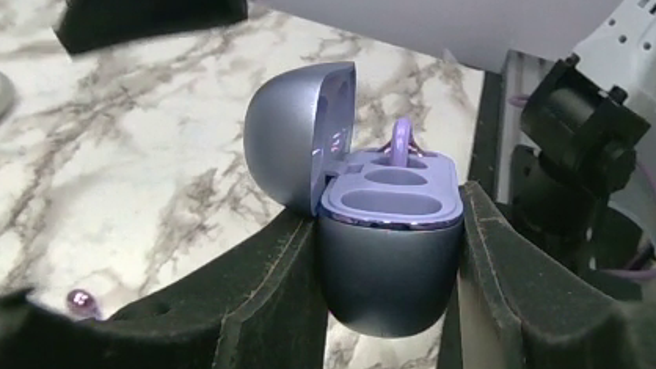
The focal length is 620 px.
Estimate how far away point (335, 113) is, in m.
0.123
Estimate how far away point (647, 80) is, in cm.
43.2
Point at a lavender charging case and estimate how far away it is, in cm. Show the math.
Position in the image: (391, 222)
Endpoints: (295, 70), (438, 316)
Size in the image = √((438 - 295)² + (316 - 70)²) = 285 px
True size ≈ 5.2 cm
Distance = focal length · true size / size in the image = 620 · 5.2 / 285 = 11.3 cm
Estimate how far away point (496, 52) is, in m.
0.793
